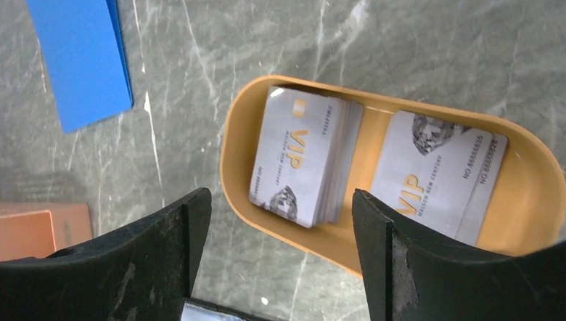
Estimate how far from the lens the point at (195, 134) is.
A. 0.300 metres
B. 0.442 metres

A. 0.300 metres

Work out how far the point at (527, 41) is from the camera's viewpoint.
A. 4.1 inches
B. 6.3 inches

B. 6.3 inches

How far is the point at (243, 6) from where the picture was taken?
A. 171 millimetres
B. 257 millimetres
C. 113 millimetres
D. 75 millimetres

B. 257 millimetres

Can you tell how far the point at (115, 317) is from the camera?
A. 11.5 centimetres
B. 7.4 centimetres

B. 7.4 centimetres

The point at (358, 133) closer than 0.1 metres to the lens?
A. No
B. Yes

A. No

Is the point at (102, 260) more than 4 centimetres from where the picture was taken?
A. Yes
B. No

A. Yes

